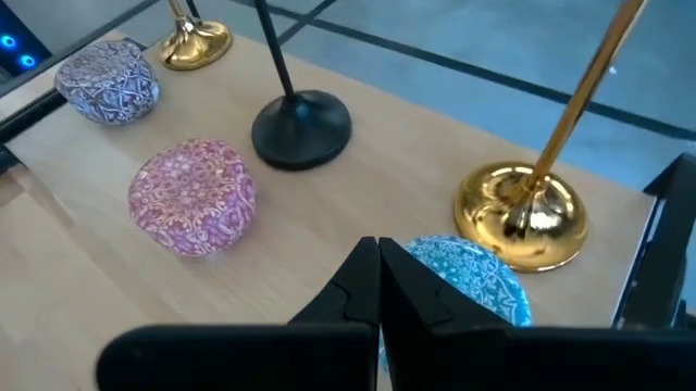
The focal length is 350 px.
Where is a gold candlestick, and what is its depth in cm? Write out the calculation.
Location: (197, 43)
Edges: (171, 34), (231, 44)
Size in the image = √((231 - 171)² + (44 - 34)²) = 61 px
Actual size ≈ 5.2 cm
Distance = focal length × actual size / size in the image = 350 × 5.2 / 61 = 29.8 cm
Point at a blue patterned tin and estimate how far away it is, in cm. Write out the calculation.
Location: (107, 86)
Edges: (84, 48), (132, 120)
Size in the image = √((132 - 84)² + (120 - 48)²) = 87 px
Actual size ≈ 6.4 cm
Distance = focal length × actual size / size in the image = 350 × 6.4 / 87 = 25.7 cm
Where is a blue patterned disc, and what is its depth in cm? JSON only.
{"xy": [460, 261], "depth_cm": 14.6}
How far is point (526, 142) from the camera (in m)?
1.405
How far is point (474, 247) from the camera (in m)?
0.151
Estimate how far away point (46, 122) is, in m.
0.286
